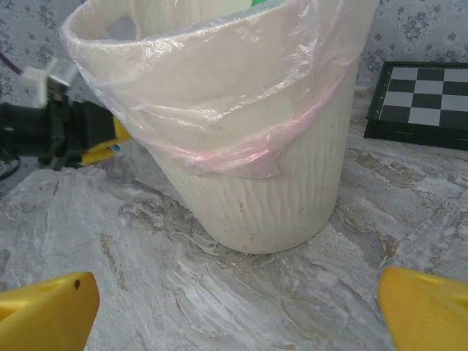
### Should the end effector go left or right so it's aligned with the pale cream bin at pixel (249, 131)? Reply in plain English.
right

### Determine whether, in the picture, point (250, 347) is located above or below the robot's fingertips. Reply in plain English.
Point (250, 347) appears below the robot's fingertips in the picture.

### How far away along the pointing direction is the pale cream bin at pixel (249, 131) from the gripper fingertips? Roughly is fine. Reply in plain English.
Something like 13 cm.

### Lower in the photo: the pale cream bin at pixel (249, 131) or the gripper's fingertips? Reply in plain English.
The gripper's fingertips are lower in the photo.

